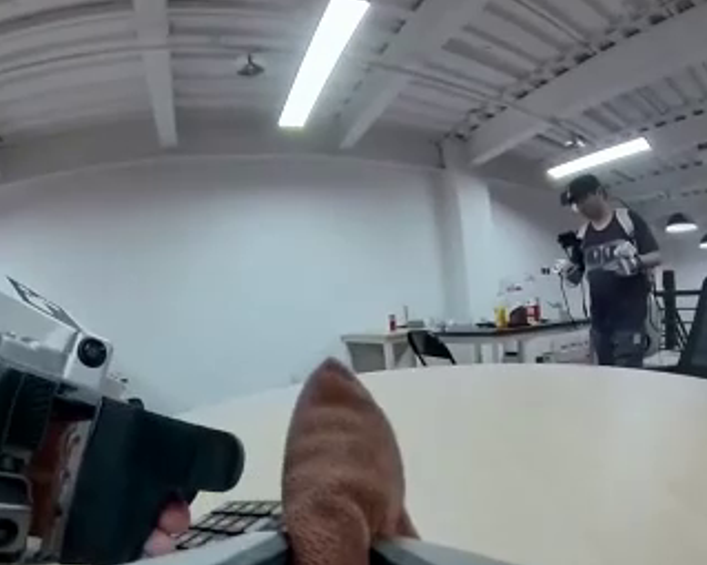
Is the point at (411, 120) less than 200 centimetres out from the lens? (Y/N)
N
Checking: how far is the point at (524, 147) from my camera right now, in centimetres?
444.7 centimetres.
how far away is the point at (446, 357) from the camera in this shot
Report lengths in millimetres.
Approximately 1844 millimetres.
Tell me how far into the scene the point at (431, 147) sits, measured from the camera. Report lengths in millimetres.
Approximately 4289 millimetres.
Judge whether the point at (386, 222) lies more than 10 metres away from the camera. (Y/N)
N
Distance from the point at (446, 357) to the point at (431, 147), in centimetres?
~329.0 centimetres
